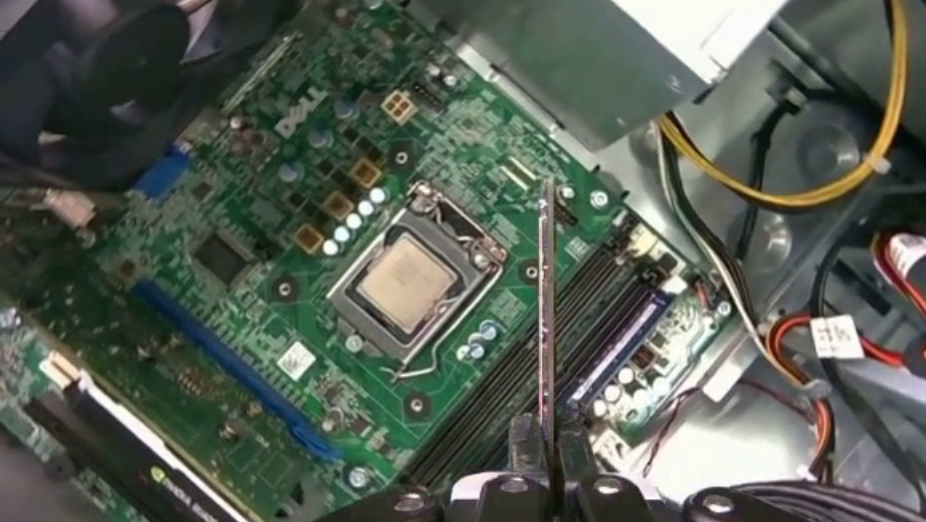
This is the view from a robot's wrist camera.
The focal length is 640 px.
Which horizontal direction in the camera image points from the processor socket toward the fan: left or right?
1: right
2: left
2
Which side of the fan is the processor socket not on, left or right?
1: left
2: right
1
Turn the image a quarter turn anticlockwise: which of the fan or the blue strip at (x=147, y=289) is then nearer the left-hand edge?
1: the blue strip
2: the fan
2
If the image were rotated by four quarter turns, would the blue strip sit on the right or left?
1: left
2: right
1
